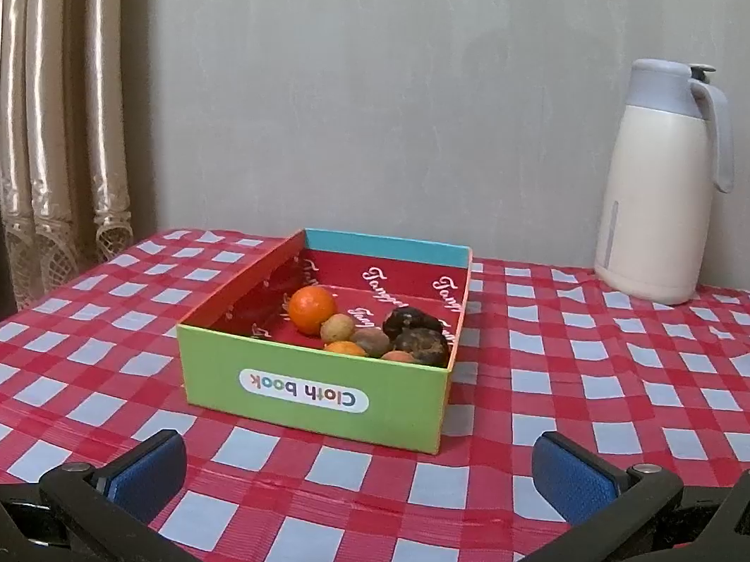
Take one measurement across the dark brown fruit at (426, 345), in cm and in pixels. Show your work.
Real size ≈ 3.9 cm
Edge pixels: (398, 336), (450, 354)
Size in the image = √((450 - 398)² + (354 - 336)²) = 55 px
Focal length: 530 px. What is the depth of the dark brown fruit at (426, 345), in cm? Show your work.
Depth = focal length × real size / size in the image = 530 × 3.9 / 55 = 37.6 cm
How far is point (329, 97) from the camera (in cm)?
66.9
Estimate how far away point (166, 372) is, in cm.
36.9
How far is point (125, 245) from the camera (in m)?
0.752
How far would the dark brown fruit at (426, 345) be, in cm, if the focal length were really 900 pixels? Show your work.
Depth = focal length × real size / size in the image = 900 × 3.9 / 55 = 63.8 cm
